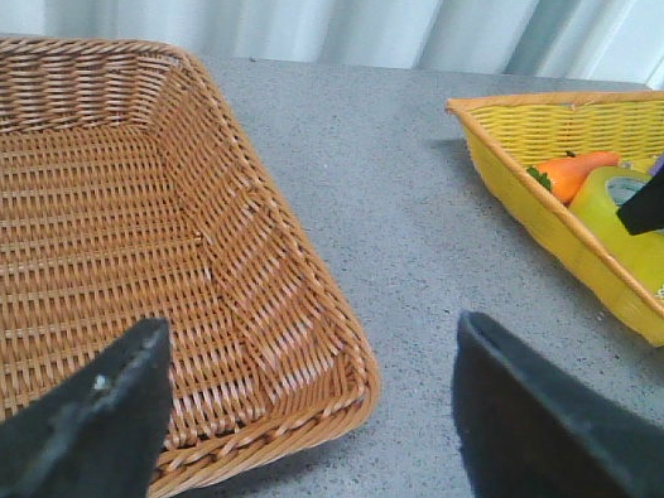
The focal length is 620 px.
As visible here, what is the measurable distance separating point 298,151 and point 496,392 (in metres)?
0.45

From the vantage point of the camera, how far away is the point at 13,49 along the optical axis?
404 millimetres

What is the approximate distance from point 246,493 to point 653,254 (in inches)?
13.51

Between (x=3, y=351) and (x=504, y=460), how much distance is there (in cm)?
28.7

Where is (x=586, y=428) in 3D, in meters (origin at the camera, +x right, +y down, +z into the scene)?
(0.029, 0.021, 0.074)

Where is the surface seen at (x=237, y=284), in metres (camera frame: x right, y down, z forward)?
(-0.055, 0.021, 0.363)

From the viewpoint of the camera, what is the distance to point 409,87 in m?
0.68

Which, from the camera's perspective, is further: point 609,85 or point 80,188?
point 609,85

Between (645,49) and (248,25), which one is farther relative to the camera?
(645,49)

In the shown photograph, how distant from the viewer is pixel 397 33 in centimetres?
69.2

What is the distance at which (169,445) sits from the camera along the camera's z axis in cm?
29.3

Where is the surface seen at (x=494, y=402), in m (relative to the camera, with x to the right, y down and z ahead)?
(0.024, 0.022, 0.093)

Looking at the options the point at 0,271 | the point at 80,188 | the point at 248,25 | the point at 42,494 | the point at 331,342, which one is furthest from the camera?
the point at 248,25

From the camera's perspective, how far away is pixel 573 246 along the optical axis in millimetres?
459

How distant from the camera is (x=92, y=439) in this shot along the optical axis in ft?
0.26

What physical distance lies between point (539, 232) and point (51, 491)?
0.47m

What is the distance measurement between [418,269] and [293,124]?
0.627 ft

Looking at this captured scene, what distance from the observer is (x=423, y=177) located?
54.8 centimetres

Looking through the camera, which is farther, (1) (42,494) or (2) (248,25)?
(2) (248,25)

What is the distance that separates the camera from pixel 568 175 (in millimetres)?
534

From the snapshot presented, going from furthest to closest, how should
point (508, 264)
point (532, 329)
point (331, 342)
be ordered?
point (508, 264)
point (532, 329)
point (331, 342)

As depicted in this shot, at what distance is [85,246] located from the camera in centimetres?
36.7

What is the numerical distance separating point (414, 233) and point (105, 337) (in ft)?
0.82
